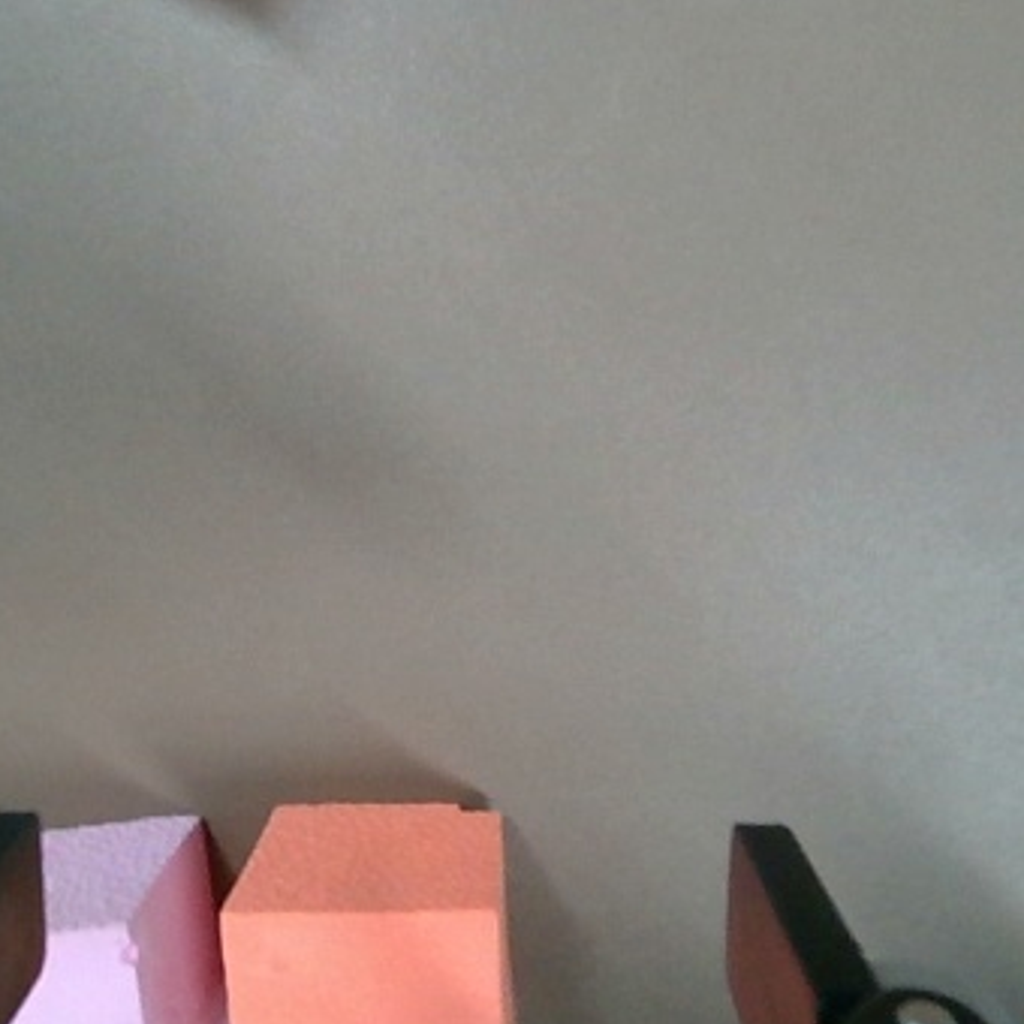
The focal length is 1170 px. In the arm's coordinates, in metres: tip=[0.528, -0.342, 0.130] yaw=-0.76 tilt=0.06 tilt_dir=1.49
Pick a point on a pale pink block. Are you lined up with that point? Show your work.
Pale pink block: pixel (106, 1004)
Spot straight below the gripper: (441, 664)
Error right in the image ≈ -0.070 m
Error up in the image ≈ -0.060 m
Image right, in the arm's axes = (cos(yaw), sin(yaw)) = (cos(-0.76), sin(-0.76)) = (0.725, -0.689)
Image up, in the arm's axes = (-sin(yaw), cos(yaw)) = (0.689, 0.725)
Move = error right * image right + error up * image up = -0.070 * (0.725, -0.689) + (-0.060) * (0.689, 0.725) = (-0.092, 0.005) m
Target = tip + move = (0.528, -0.342) + (-0.092, 0.005) = (0.436, -0.337) m
Length of the move = sqrt((-0.092)^2 + 0.005^2) = 0.092 m
Lined up (within 0.02 m)? 0.092 >= 0.02, so no
